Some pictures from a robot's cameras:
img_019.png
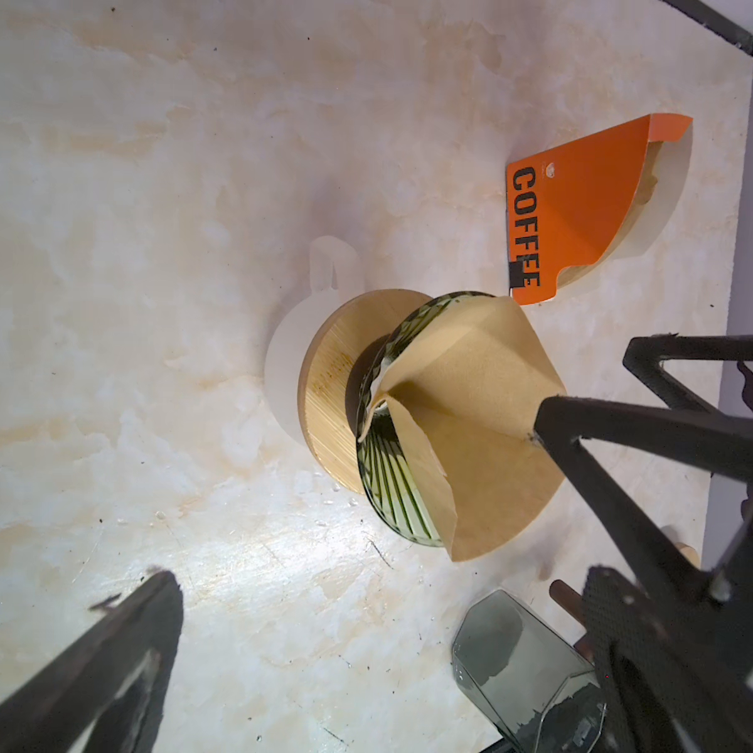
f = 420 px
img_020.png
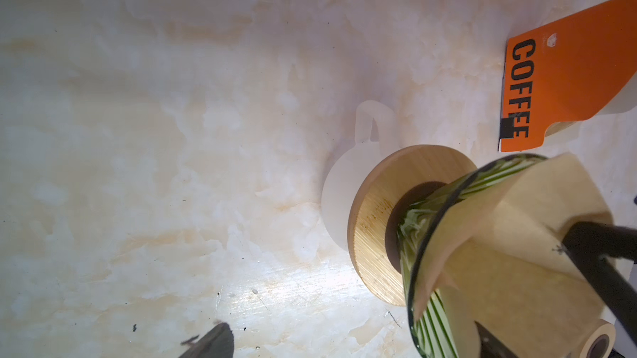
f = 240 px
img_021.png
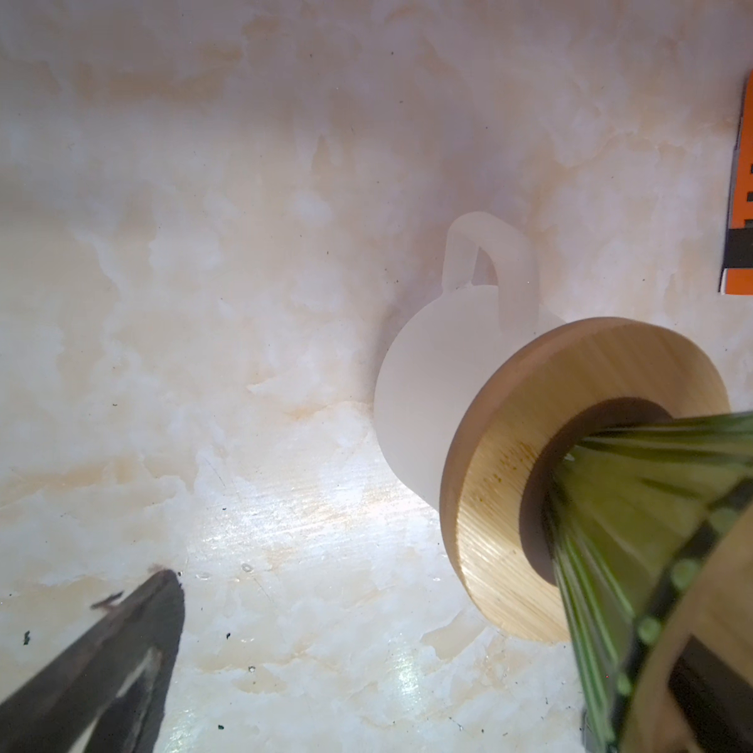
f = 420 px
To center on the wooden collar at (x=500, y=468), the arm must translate right.
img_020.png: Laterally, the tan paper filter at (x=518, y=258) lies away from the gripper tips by 4 inches to the right.
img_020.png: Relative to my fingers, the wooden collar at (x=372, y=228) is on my right.
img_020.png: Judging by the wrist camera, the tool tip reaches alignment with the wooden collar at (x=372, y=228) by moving up.
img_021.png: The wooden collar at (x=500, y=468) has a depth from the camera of 4 inches.
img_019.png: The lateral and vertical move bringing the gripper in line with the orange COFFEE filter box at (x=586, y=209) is 6 inches to the right and 2 inches up.
